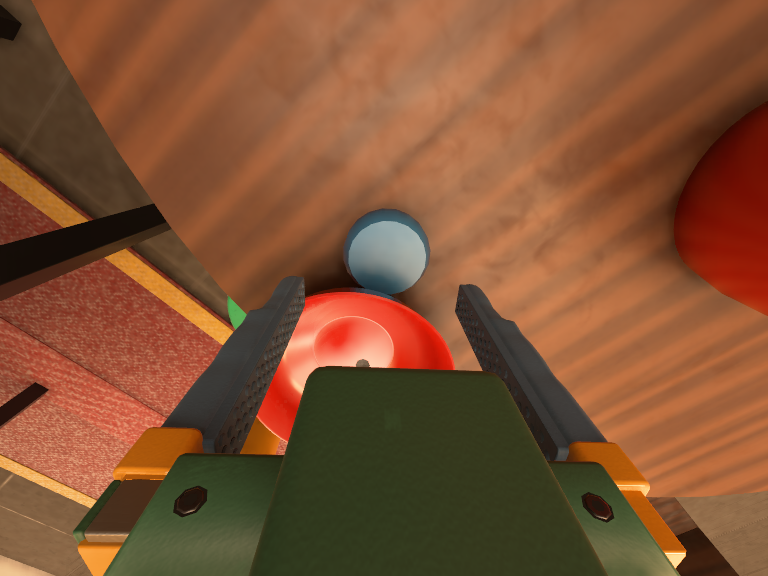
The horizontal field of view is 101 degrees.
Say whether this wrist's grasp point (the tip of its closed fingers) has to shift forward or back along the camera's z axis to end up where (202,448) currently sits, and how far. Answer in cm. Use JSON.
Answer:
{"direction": "back", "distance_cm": 9.6}

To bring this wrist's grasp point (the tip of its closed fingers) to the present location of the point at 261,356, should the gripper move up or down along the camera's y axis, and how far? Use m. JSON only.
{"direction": "down", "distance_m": 0.019}

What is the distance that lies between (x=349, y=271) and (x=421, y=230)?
0.065 meters

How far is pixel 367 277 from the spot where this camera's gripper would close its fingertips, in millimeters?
82

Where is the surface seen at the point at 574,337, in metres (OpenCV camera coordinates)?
(0.183, 0.048, 0.303)

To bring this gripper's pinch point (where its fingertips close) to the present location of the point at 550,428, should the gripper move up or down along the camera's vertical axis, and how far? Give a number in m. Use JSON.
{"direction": "down", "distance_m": 0.033}

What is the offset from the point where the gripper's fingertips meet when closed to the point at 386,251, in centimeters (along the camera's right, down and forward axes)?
(0.3, -3.1, 7.1)

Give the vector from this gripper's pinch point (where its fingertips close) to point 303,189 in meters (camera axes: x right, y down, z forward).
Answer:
(-0.060, -0.079, 0.072)

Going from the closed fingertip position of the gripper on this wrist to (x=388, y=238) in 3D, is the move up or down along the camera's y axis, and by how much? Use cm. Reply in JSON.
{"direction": "up", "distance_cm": 4.1}

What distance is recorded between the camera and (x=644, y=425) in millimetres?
356

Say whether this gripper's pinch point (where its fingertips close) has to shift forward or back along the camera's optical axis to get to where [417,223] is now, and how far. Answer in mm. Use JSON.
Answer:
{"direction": "forward", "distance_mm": 73}

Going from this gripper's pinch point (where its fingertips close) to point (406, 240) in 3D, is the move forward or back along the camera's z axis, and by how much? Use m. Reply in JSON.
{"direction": "forward", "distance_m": 0.068}

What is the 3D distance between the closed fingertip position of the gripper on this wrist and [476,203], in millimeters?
129

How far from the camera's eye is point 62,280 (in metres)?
1.084

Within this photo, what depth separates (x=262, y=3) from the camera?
0.638 ft

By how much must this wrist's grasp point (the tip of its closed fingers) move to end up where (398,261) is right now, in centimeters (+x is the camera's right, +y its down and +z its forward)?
(1.2, -2.4, 7.5)

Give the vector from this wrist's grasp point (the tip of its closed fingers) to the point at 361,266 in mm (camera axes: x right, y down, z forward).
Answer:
(-16, -20, 76)

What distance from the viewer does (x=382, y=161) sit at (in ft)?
0.767

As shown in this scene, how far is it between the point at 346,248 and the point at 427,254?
0.063 m

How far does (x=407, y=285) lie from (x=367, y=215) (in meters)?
0.063
